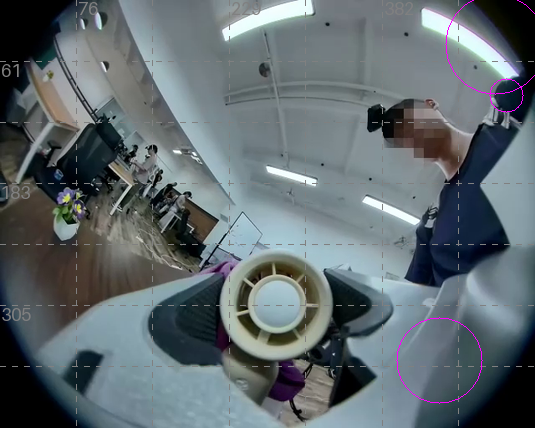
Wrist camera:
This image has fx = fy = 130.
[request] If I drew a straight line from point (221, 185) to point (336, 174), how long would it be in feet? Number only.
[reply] 9.9
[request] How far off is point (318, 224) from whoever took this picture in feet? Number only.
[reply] 11.3
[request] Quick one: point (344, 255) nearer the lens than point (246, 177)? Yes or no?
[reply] Yes
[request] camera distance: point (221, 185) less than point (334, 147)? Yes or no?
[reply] No
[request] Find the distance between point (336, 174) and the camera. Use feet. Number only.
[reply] 8.7
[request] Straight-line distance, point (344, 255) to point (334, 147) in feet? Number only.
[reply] 8.4
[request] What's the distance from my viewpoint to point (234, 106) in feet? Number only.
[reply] 8.0
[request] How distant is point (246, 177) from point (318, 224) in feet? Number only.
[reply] 9.0
